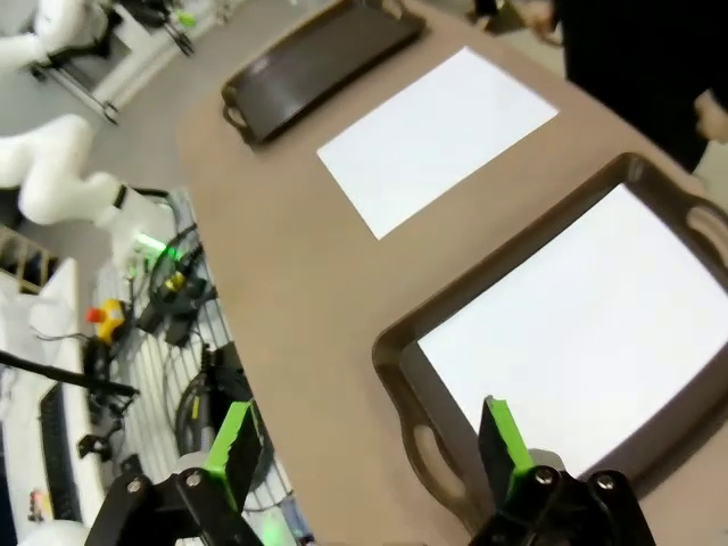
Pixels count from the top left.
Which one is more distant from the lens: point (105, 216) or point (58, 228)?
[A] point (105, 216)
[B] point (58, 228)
B
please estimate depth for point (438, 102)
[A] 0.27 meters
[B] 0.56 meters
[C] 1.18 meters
B
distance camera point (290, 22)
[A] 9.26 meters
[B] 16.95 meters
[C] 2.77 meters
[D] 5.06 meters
C
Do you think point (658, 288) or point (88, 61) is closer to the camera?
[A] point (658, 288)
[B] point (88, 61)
A
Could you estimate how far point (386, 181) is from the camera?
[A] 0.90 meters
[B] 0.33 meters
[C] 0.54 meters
C
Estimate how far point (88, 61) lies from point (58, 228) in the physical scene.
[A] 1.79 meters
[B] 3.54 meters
A
